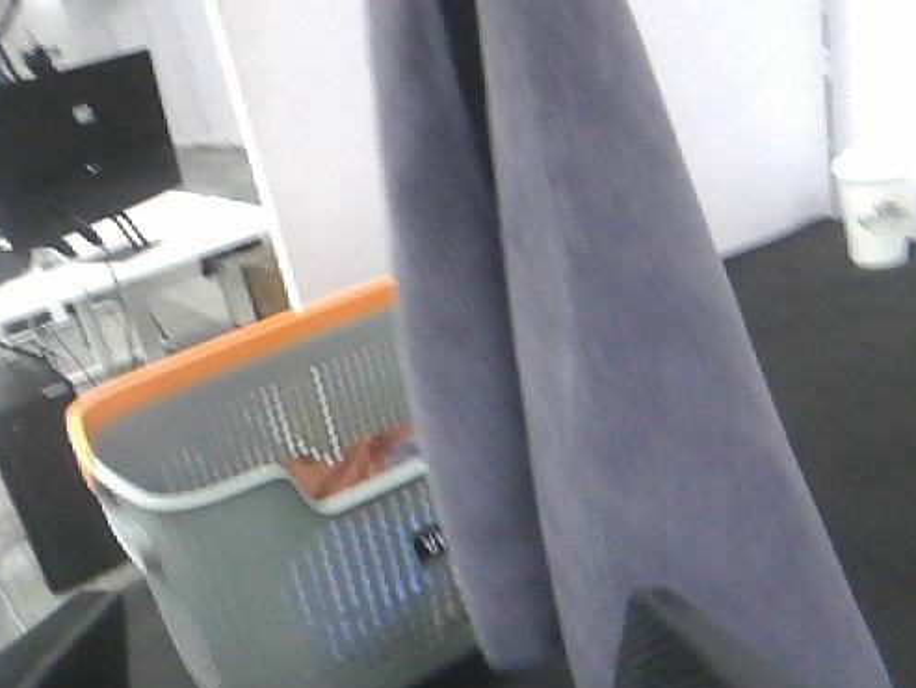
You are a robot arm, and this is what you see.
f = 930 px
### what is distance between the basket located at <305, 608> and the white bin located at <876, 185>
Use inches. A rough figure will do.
34

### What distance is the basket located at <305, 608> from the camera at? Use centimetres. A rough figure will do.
57

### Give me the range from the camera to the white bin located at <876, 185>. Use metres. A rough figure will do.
1.05

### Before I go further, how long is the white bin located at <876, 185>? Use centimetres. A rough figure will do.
14

